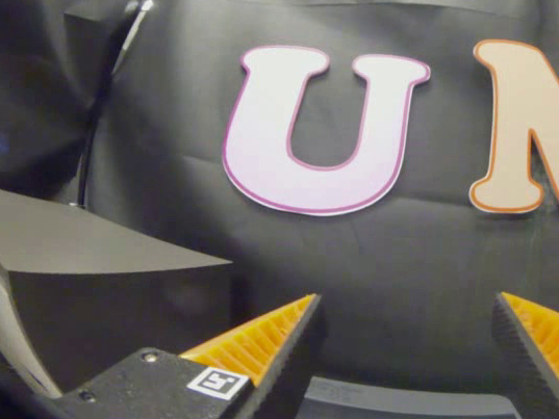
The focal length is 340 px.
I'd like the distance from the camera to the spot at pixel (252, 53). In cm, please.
49 cm

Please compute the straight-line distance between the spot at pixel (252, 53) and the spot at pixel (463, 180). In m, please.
0.39 m

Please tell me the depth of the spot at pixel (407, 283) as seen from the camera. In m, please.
0.40 m

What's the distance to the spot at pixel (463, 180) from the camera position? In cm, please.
39 cm

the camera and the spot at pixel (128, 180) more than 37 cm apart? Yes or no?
yes

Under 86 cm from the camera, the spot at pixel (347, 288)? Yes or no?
yes

